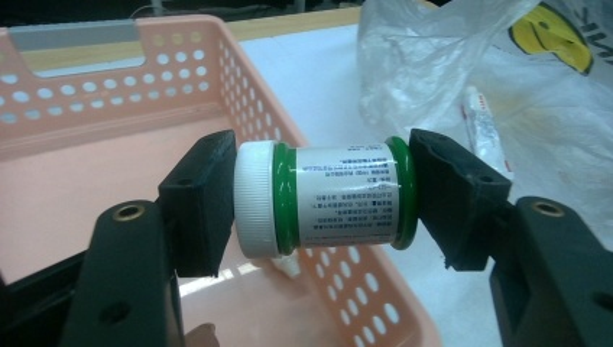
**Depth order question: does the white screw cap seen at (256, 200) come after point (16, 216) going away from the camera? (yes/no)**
No.

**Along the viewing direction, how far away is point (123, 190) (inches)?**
It's about 9.3 inches away.

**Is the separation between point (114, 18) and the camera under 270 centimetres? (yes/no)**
Yes.

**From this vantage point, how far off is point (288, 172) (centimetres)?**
The depth is 9.0 centimetres.

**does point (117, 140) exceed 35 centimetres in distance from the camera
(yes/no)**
No.

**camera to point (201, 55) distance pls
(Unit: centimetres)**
Roughly 27.6 centimetres from the viewpoint.

